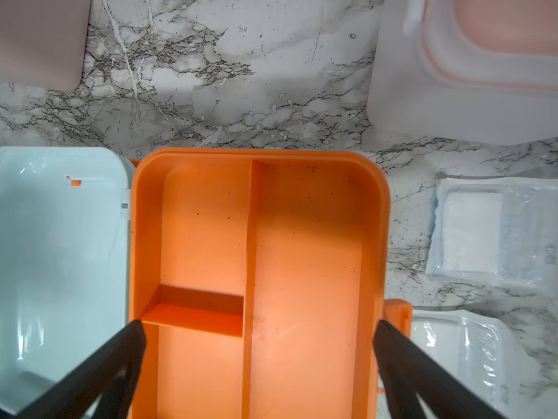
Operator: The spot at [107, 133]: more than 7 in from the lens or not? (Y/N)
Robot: Y.
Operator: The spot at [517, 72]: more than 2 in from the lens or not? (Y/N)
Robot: Y.
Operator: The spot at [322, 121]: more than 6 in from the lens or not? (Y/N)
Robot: Y.
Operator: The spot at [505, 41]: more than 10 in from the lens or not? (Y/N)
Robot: N.
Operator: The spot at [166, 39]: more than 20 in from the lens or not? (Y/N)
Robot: N.
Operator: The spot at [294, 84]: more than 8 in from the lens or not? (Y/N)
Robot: Y.
